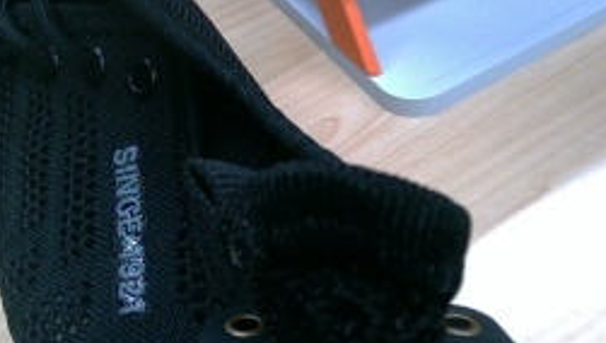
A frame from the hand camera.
**Question:** Would you say the spot at pixel (479, 97) is behind the spot at pixel (542, 233), depth-wise, from the camera's view? (Y/N)
**Answer:** Y.

**Question:** Give me the range from the camera to the spot at pixel (336, 230). (in m)
**Answer:** 0.067m.

**Question:** Which one is deeper in the image, the spot at pixel (334, 35) or the spot at pixel (206, 6)?
**Answer:** The spot at pixel (206, 6).

